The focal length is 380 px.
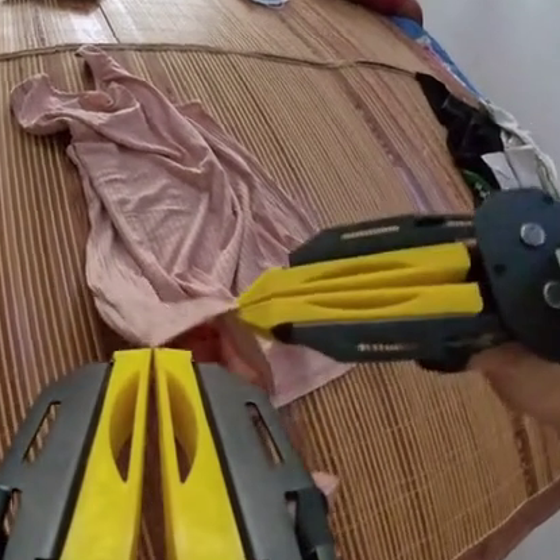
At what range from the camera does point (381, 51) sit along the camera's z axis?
1.233 m

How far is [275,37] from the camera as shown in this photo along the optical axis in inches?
41.08

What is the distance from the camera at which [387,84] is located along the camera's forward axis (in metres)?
1.110

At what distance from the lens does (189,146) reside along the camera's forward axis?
65.4cm

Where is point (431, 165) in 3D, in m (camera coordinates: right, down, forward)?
(0.408, -0.304, 0.991)

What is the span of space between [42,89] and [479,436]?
1070 mm

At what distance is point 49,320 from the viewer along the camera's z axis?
42.8 centimetres

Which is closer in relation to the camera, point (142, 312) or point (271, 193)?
point (142, 312)

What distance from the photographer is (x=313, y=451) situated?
51.1 cm

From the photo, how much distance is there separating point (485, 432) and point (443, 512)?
19.4 cm

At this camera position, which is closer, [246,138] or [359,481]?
[359,481]

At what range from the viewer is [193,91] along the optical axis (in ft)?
2.496

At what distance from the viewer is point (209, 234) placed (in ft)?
1.972

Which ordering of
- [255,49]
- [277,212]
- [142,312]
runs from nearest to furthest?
[142,312] < [277,212] < [255,49]

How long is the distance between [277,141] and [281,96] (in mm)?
173

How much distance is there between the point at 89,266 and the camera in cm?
48.2

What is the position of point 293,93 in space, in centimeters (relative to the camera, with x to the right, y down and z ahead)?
(5.6, -45.5, 91.2)

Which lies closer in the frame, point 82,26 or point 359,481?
point 359,481

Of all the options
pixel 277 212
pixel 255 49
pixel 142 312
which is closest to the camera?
pixel 142 312

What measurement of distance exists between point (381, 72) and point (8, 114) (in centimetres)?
104.6

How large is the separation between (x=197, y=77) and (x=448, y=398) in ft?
2.705

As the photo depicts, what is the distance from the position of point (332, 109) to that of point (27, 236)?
0.783 metres

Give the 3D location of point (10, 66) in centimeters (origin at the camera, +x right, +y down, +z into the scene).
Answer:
(-50.6, -48.2, 60.1)
